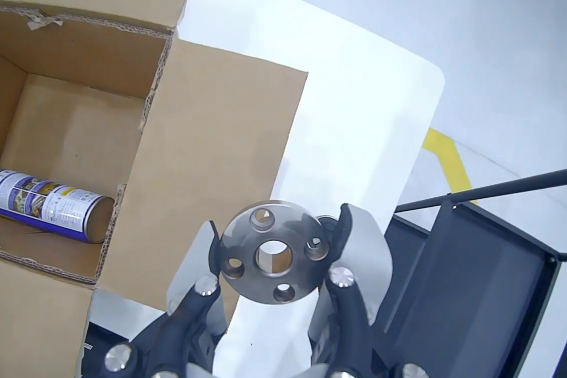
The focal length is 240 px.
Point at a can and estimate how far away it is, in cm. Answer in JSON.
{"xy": [64, 210], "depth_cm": 28.9}
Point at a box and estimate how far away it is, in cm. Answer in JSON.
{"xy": [73, 81], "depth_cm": 34.3}
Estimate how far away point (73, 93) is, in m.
0.350
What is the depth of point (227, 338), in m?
0.371
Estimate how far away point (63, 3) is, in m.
0.196
